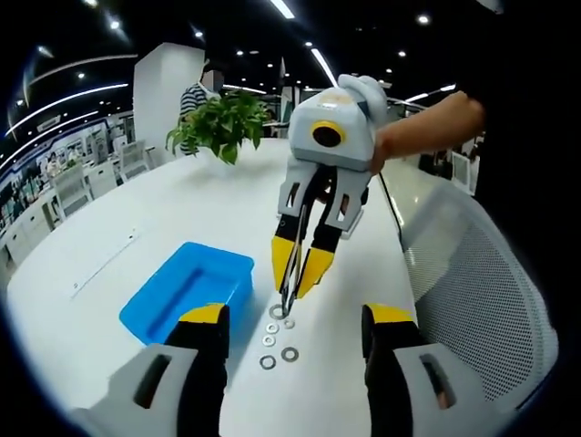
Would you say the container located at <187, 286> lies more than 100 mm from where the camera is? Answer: Yes
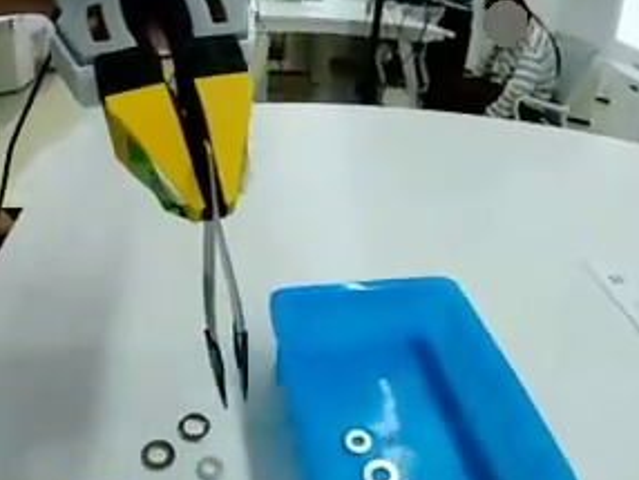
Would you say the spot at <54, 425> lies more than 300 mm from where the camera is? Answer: No
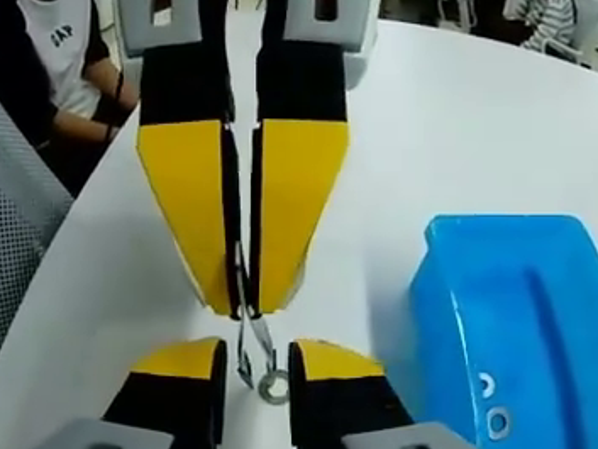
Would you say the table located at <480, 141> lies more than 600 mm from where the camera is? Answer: No
